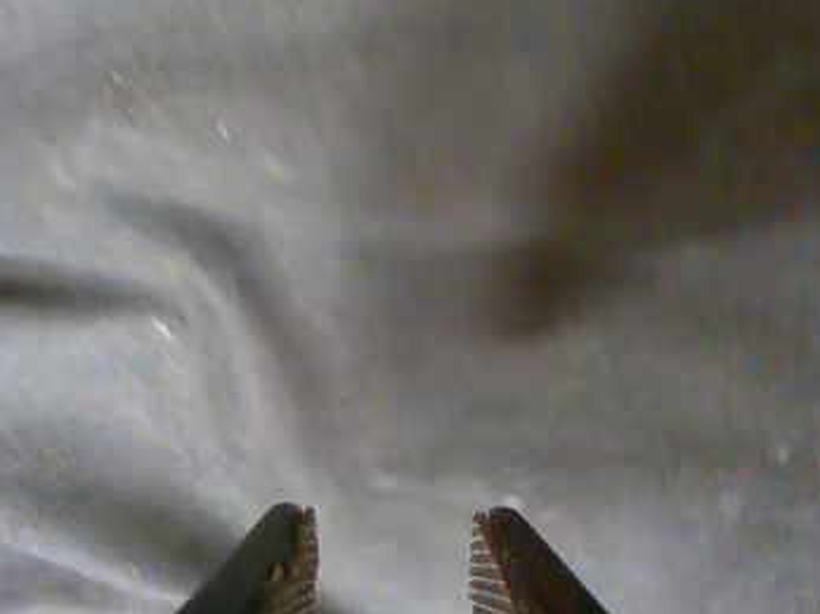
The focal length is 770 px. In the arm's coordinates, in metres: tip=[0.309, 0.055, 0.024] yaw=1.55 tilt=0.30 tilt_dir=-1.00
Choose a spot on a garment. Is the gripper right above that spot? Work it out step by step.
Garment: pixel (410, 185)
Going straight down, the gripper lands at: (443, 368)
Offset right in the picture ≈ -0.007 m
Offset up in the picture ≈ 0.031 m
Picture right, in the arm's axes = (cos(yaw), sin(yaw)) = (cos(1.55), sin(1.55)) = (0.021, 1.000)
Picture up, in the arm's axes = (-sin(yaw), cos(yaw)) = (-1.000, 0.021)
Move = offset right · picture right + offset up · picture up = -0.007 · (0.021, 1.000) + 0.031 · (-1.000, 0.021) = (-0.031, -0.006) m
Target = tip + move = (0.309, 0.055) + (-0.031, -0.006) = (0.278, 0.049) m
Length of the move = √((-0.031)² + (-0.006)²) = 0.032 m
Lined up (within 0.02 m)? 0.032 ≥ 0.02, so no
